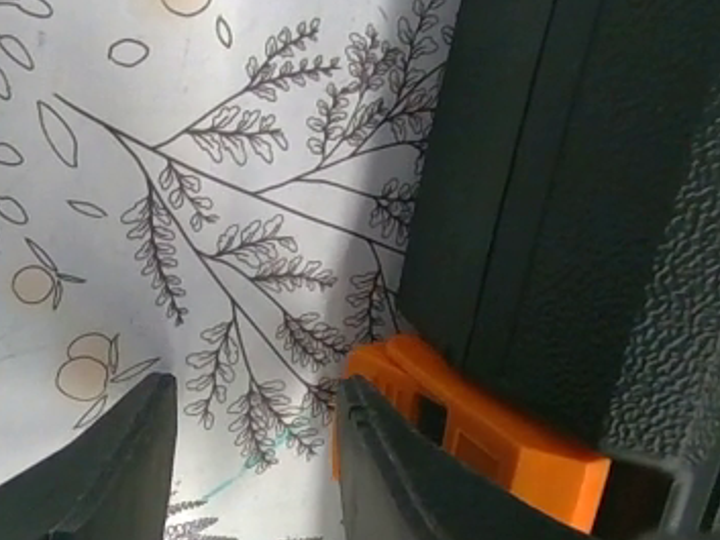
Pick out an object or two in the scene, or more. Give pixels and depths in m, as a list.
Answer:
- orange latch (492, 435): 0.124 m

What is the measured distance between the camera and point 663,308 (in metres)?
0.108

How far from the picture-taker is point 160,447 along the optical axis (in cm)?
12.4

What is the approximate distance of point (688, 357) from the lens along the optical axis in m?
0.109

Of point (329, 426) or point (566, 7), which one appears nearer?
point (566, 7)

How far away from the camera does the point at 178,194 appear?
13.5cm

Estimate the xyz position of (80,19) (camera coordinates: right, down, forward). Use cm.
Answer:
(-4.3, -3.9, 11.8)

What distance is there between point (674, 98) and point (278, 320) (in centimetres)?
8.0

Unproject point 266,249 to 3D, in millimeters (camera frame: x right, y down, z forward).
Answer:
(-18, -4, 147)

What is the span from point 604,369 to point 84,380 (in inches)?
3.42

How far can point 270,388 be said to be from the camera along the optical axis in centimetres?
15.8

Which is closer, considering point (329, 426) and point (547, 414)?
point (547, 414)

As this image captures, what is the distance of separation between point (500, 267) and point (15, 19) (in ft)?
0.273

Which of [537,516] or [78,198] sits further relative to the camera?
[78,198]

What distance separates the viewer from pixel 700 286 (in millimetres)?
107

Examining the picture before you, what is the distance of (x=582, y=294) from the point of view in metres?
0.116

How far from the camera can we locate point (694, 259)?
10.6cm
